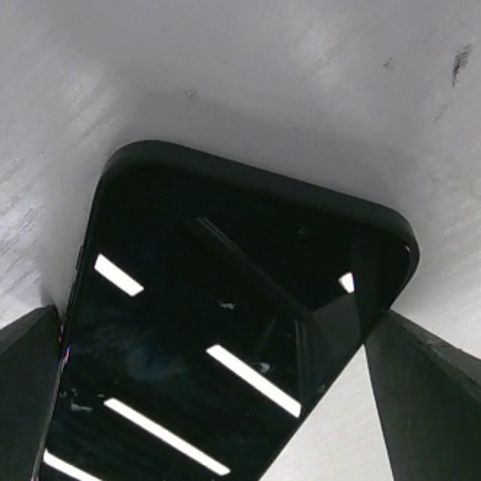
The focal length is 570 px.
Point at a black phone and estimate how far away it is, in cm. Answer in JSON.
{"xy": [235, 283], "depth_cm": 12.8}
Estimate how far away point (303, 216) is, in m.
0.117
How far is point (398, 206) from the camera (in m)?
0.125
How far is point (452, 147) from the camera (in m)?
0.116
